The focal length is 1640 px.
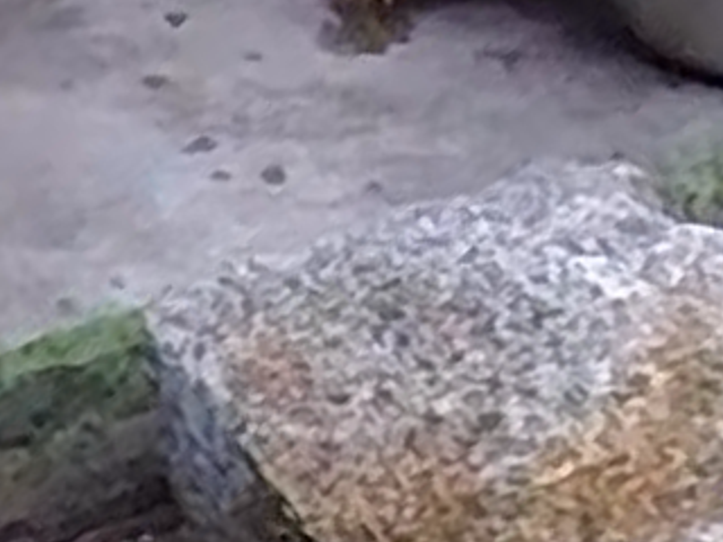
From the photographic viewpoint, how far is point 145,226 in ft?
3.274

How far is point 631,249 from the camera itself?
794mm

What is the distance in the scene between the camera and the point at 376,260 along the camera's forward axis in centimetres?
80.2

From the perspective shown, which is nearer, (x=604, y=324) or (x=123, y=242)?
(x=604, y=324)

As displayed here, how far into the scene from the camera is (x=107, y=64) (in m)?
1.186

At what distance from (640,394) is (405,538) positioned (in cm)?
13.7

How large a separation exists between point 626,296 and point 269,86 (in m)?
0.465

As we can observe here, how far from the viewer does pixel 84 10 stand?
4.122 ft

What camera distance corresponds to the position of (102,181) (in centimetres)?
104.9

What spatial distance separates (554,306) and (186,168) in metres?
0.389

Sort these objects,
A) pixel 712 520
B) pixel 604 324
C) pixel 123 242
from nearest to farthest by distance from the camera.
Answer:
pixel 712 520
pixel 604 324
pixel 123 242

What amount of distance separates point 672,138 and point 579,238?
312 mm

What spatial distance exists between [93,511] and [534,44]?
495mm

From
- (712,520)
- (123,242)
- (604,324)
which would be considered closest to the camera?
(712,520)

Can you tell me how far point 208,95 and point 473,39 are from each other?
201mm

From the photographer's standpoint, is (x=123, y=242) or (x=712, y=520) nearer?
(x=712, y=520)

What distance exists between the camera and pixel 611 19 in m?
1.203

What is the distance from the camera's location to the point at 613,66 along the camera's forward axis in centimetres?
117.6

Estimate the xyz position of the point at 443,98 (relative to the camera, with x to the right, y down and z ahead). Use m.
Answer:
(0.059, -0.123, 1.181)

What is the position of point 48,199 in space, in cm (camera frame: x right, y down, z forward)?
(-19.7, -4.5, 102.7)

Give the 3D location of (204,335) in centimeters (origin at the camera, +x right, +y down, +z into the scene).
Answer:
(-7.2, 3.0, 75.1)

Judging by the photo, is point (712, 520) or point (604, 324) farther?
point (604, 324)

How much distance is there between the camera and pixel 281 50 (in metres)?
1.202
